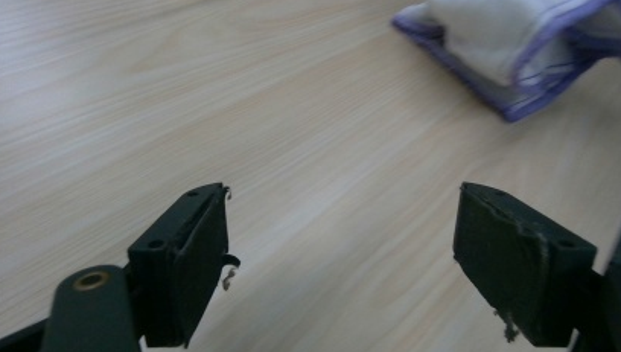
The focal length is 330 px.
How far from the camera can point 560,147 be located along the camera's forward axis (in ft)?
0.72

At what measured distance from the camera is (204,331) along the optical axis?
116 mm

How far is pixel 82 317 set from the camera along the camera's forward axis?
5.2cm

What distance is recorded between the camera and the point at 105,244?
128 mm

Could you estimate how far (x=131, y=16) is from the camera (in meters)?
0.22

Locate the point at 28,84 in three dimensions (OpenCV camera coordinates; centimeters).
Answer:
(-14.4, -4.7, 17.0)

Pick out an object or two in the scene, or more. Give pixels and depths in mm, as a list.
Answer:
- cloth (518, 41): 175 mm

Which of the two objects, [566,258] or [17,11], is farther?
[17,11]

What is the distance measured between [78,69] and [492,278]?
0.716 feet

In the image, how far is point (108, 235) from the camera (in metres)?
0.13

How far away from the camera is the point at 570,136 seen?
229 mm

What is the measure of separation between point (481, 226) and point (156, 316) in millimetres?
78

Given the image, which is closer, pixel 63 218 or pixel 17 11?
pixel 63 218

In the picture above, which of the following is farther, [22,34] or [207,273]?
[22,34]

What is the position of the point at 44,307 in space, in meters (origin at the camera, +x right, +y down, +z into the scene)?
(-0.090, 0.045, 0.112)

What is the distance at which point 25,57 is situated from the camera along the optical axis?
0.18 metres

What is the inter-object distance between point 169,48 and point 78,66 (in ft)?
0.17

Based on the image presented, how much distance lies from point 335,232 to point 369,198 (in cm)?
2.7
